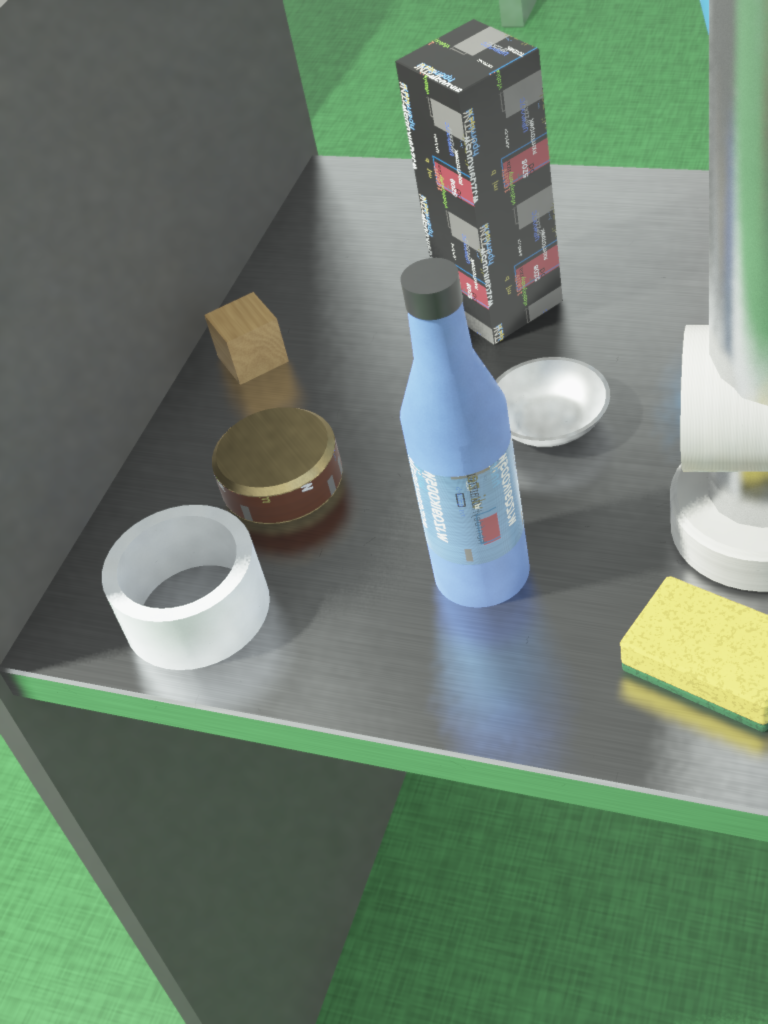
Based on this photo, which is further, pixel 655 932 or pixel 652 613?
pixel 655 932

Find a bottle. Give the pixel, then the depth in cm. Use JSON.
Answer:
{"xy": [460, 447], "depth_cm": 75.6}

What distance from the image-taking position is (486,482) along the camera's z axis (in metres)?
0.779

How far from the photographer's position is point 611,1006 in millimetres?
1490

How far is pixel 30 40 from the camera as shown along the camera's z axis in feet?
2.750

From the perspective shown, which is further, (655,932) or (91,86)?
(655,932)

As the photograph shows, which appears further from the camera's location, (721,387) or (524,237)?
(524,237)

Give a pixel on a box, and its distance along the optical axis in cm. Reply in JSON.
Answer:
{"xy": [485, 172], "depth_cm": 92.4}

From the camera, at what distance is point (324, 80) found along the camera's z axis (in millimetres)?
2963

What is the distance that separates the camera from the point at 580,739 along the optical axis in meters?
0.776

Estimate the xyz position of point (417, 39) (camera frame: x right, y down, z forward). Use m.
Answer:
(0.073, -1.026, 3.017)

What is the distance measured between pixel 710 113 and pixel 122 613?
438 mm

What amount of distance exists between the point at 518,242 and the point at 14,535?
0.400m

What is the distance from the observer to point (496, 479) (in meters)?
0.783

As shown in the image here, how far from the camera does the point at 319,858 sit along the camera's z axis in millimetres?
1480

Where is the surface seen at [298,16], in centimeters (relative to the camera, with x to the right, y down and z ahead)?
(-19.6, -113.6, 318.5)

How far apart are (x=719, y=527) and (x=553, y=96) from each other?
6.964ft

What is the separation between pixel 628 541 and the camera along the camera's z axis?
2.855 feet

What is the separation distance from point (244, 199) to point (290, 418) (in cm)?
26.6
